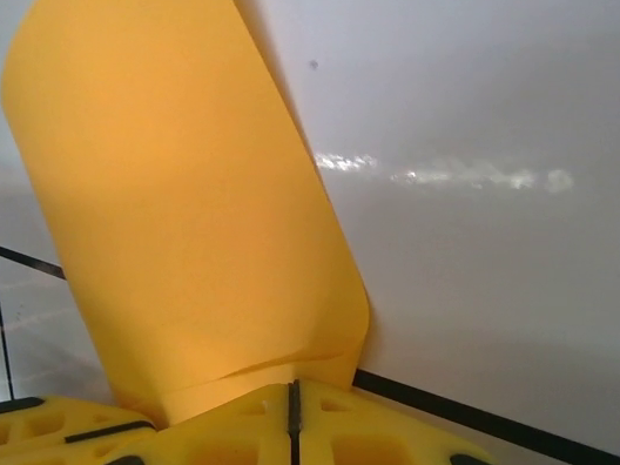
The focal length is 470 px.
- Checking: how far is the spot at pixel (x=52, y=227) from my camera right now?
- 14.0 centimeters
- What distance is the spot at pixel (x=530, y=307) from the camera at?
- 7.0 centimeters
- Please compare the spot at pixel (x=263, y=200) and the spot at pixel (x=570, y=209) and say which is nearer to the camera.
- The spot at pixel (x=570, y=209)
